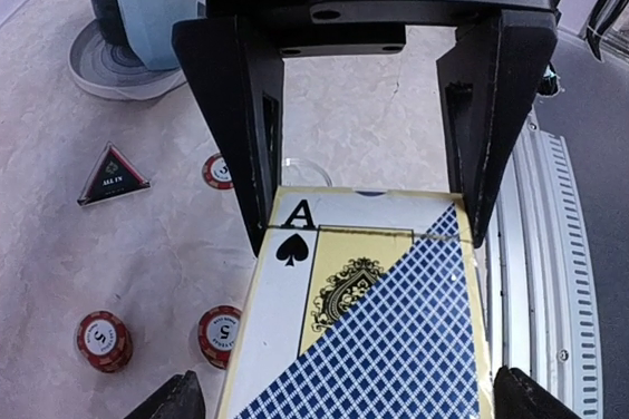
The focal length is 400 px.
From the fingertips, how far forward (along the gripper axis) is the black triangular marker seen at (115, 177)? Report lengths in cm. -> 22.9 cm
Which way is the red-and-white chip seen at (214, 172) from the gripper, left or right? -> left
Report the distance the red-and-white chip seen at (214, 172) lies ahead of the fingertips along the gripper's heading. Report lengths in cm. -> 25.3 cm
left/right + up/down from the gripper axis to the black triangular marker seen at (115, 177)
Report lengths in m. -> left by 0.202 m, down by 0.031 m
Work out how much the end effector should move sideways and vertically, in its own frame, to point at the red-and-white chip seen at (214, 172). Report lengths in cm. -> left by 11.2 cm, down by 3.8 cm
